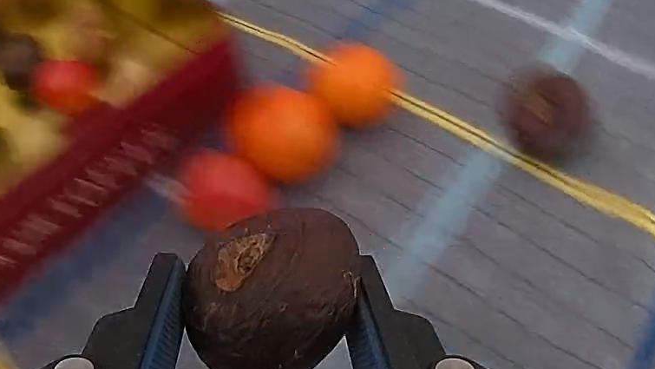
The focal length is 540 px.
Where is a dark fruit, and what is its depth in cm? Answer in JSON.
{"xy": [270, 286], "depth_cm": 9.9}
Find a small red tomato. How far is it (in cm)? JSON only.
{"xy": [63, 83], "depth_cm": 27.3}
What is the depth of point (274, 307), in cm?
9.7
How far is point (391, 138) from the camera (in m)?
0.24
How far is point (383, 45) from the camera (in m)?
0.29
